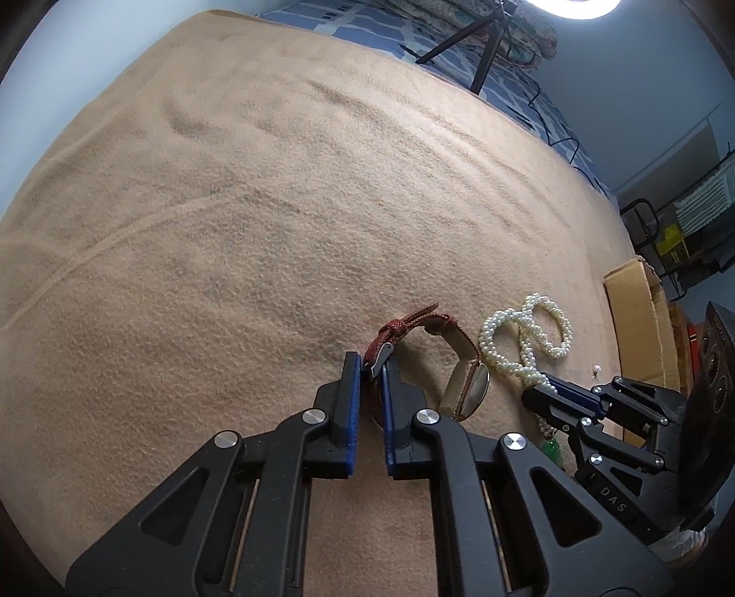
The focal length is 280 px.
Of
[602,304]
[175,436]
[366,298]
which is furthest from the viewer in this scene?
[602,304]

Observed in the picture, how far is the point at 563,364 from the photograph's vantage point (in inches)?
7.49

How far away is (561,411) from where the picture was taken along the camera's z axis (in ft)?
0.43

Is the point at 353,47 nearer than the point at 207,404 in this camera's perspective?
No

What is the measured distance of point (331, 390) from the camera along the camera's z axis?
9.7 centimetres

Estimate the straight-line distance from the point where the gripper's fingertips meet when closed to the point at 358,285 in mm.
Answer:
42

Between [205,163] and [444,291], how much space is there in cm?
16.6

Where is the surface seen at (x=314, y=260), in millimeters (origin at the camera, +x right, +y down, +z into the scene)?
(-27, -15, 144)

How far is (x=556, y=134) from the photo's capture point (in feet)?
1.80

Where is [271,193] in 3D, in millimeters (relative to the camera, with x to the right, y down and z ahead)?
(-55, -55, 148)

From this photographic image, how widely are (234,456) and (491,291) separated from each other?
17.9 cm

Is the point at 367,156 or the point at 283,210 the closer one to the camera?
the point at 283,210

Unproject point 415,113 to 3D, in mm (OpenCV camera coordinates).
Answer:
(47, -176, 240)

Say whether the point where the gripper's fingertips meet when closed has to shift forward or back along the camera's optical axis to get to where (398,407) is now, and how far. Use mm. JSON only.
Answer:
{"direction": "back", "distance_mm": 47}

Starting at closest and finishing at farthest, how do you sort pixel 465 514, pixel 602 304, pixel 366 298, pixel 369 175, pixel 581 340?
pixel 465 514, pixel 366 298, pixel 369 175, pixel 581 340, pixel 602 304

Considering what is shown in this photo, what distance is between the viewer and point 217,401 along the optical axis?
0.335 ft

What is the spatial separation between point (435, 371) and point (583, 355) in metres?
0.18

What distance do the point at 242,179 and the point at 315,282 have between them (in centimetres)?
7.6

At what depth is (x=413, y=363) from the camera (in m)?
0.14

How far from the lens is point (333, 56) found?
0.24 metres

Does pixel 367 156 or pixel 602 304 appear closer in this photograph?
pixel 367 156

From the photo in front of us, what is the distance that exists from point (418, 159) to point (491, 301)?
4.88 inches

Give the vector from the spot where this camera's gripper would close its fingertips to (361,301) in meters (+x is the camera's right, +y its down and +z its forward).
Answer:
(-0.003, -0.029, 0.015)

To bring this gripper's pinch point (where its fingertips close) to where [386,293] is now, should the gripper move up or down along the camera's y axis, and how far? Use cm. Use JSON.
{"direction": "up", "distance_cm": 3.4}

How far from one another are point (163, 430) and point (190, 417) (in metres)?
0.01

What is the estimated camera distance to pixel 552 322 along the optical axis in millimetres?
202

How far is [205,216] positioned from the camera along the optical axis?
12.8cm
